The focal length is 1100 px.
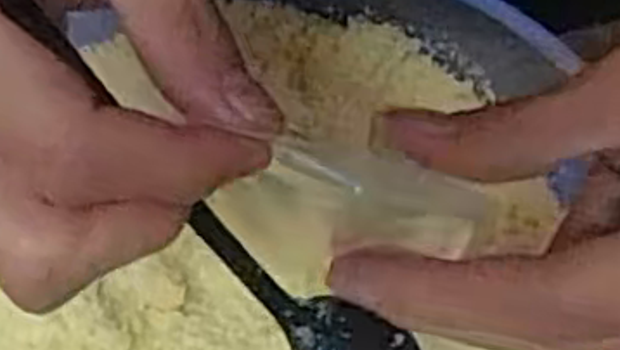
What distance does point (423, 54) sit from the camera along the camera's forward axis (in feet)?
1.431

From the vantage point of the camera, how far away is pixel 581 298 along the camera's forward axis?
24.0cm

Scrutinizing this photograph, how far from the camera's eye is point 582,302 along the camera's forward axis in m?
0.239

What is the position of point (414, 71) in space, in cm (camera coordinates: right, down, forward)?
(4.2, -4.1, 43.7)

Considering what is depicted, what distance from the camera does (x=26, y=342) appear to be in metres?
0.385

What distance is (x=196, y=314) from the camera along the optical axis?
0.404 meters

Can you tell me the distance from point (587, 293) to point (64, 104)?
0.118m

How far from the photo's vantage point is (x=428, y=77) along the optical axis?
17.22 inches

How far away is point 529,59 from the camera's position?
0.434m

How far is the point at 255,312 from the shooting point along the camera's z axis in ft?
1.346

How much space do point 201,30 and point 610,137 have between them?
0.315 ft

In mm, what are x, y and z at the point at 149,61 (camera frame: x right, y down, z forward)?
(-35, -25, 241)

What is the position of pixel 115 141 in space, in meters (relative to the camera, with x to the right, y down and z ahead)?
(-0.039, -0.007, 0.218)

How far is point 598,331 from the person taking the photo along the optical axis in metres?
0.239
